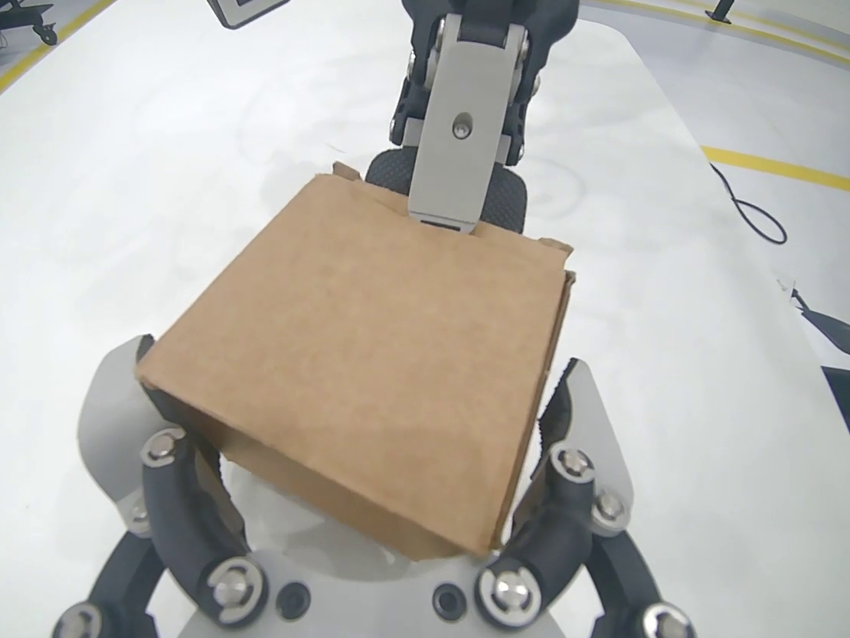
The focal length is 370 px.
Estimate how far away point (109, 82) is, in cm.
29.0
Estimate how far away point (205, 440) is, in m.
0.092
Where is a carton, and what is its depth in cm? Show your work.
Position in the image: (384, 294)
Edges: (197, 299), (536, 418)
Span in the image = √((536 − 197)² + (418 − 299)²) = 359 px
True span ≈ 8.6 cm
Depth = focal length × true span / span in the image = 370 × 8.6 / 359 = 8.9 cm
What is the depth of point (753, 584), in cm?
13.6
